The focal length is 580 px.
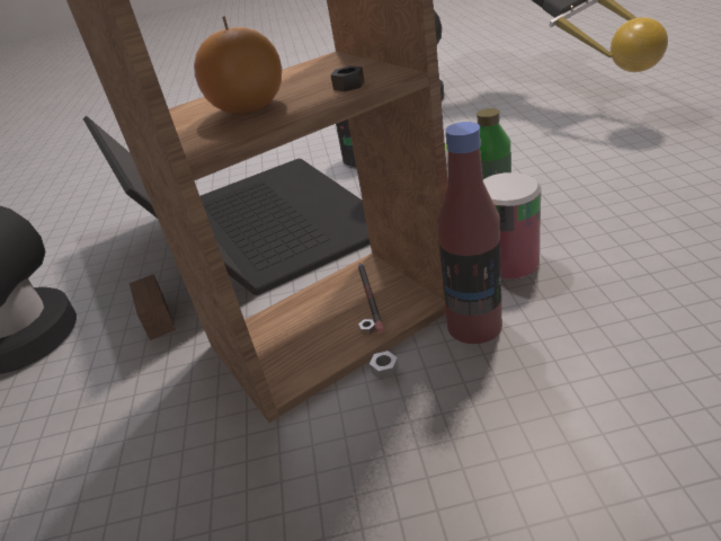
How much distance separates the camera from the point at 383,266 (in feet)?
2.429

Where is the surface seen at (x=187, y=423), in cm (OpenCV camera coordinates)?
(-17.7, 15.6, 59.0)

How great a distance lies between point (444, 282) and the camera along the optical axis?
0.596 m

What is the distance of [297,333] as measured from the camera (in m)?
0.660

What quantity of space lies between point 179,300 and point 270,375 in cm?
23.2

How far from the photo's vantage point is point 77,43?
2.515m

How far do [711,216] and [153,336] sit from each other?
71.9 centimetres

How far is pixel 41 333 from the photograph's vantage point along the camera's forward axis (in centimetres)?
70.6

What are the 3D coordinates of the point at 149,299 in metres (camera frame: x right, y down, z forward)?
(-0.261, 0.036, 0.712)

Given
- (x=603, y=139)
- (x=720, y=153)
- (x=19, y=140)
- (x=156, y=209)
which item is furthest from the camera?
(x=19, y=140)

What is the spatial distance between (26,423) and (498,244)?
538mm

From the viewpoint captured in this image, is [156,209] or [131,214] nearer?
[156,209]

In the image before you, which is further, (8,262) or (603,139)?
(603,139)

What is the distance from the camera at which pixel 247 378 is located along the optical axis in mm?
560

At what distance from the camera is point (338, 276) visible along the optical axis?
73.8 centimetres

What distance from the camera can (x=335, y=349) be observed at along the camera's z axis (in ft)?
2.056

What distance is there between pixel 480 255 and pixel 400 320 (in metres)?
0.139

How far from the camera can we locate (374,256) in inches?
30.03

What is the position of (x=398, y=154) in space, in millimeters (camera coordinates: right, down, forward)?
(40, -122, 610)

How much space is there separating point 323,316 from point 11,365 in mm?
385

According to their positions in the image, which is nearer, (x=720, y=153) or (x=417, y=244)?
(x=417, y=244)

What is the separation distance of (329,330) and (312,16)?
1839mm

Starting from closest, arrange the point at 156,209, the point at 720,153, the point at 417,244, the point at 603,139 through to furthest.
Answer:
1. the point at 156,209
2. the point at 417,244
3. the point at 720,153
4. the point at 603,139
